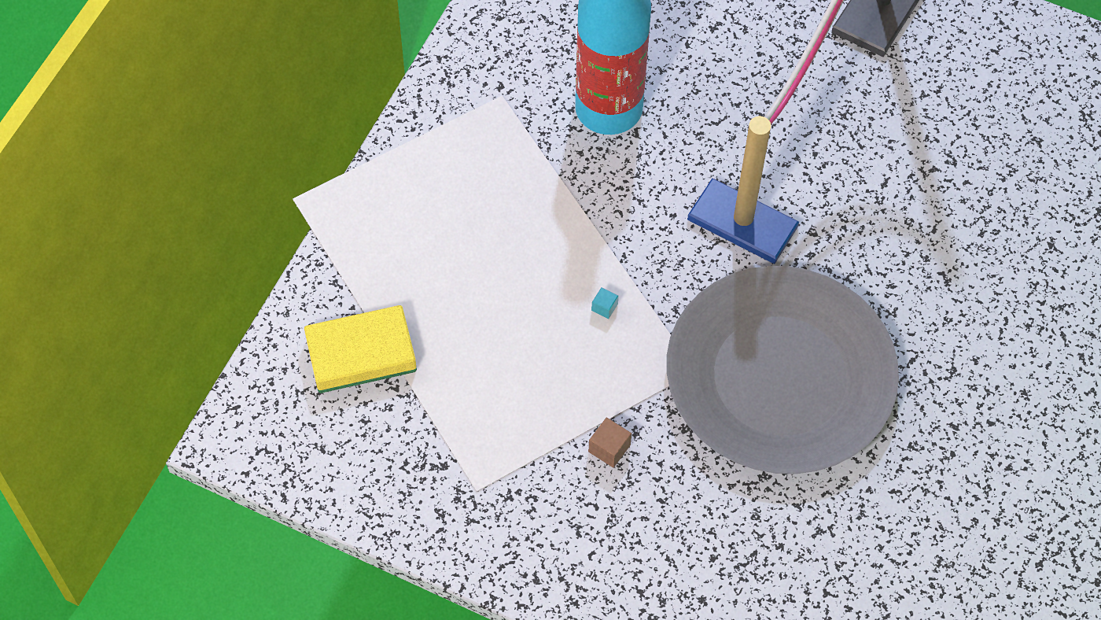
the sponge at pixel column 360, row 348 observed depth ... 6.8 ft
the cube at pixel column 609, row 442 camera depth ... 6.7 ft
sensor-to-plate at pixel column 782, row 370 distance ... 6.9 ft
